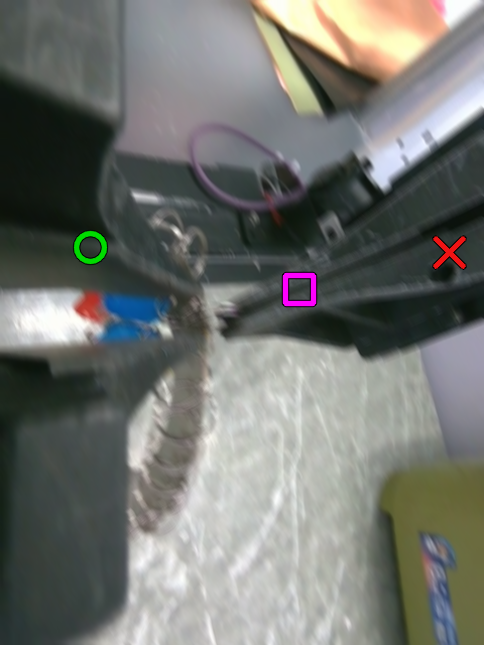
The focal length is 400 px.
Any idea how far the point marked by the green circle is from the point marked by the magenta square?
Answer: 3.7 inches
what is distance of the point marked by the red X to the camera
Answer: 5.5 inches
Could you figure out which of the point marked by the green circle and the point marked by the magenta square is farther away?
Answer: the point marked by the magenta square
